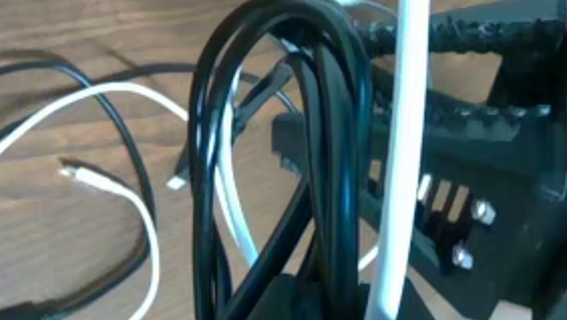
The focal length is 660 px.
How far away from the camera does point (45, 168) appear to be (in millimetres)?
359

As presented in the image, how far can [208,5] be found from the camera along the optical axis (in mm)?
428

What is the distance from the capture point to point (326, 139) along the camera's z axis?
9.4 cm

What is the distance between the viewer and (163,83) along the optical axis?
404 millimetres

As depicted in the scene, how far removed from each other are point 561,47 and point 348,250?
0.120 m

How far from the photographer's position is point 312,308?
0.285ft

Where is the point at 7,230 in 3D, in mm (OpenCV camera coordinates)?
(-137, 34, 346)

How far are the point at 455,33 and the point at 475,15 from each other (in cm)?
1.1

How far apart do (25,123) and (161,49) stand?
0.093 m

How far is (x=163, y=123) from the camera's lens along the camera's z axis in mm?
400

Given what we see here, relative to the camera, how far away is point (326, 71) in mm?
96

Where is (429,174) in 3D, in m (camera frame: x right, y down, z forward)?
(0.037, 0.003, 0.163)

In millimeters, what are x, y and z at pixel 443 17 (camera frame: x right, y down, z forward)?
(50, -44, 197)

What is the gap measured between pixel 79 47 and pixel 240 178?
126 millimetres

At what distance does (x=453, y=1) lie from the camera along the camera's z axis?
1.888ft

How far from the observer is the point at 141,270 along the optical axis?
382 mm

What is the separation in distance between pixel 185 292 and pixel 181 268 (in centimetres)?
1.4
